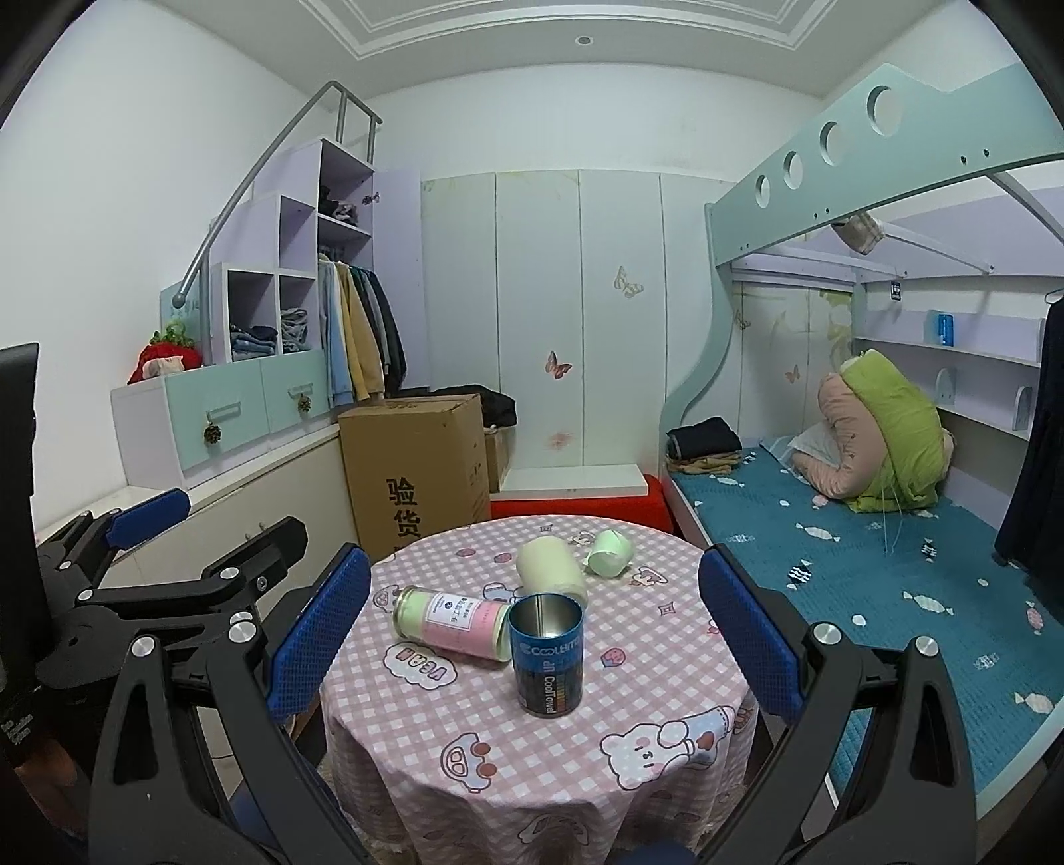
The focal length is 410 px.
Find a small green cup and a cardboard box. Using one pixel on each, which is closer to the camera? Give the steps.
Small green cup: at (609, 551), depth ≈ 54.7 cm
Cardboard box: at (416, 470), depth ≈ 130.5 cm
Depths: 54.7 < 130.5
Answer: small green cup
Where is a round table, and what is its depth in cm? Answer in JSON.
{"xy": [532, 752], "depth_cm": 28.1}
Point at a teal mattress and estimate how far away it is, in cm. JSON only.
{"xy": [864, 566], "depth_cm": 83.1}
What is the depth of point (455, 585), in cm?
56.3
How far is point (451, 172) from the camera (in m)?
1.73
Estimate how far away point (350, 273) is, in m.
1.45
